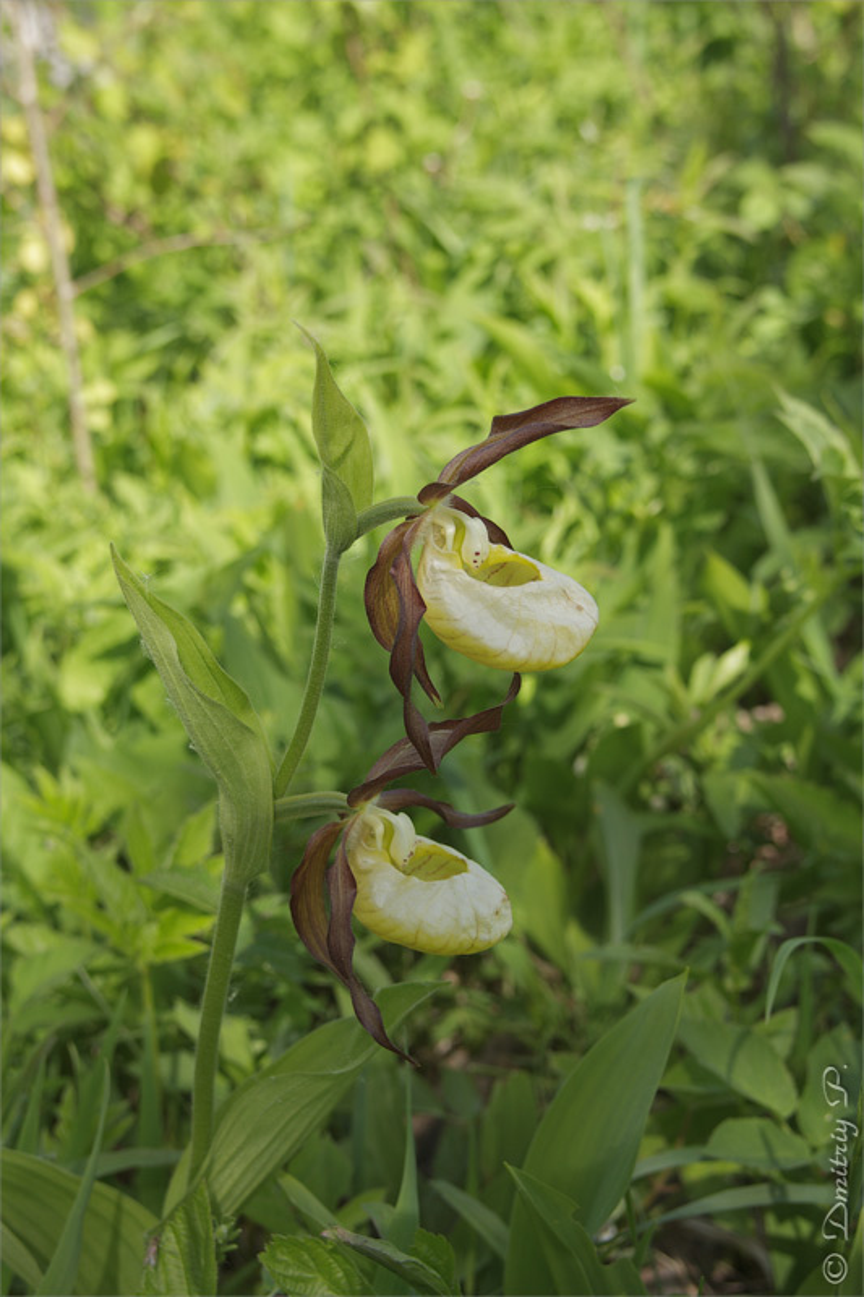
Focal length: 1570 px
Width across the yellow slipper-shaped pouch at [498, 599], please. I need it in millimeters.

About 20 mm.

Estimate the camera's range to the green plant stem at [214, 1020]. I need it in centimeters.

I'd say 32 cm.

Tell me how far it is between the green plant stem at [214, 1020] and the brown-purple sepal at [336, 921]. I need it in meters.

Approximately 0.04 m.

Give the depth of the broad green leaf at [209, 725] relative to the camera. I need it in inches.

11 in.

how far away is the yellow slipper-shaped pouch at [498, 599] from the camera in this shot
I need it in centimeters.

The yellow slipper-shaped pouch at [498, 599] sits about 28 cm away.

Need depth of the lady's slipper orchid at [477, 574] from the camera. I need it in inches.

11 in.

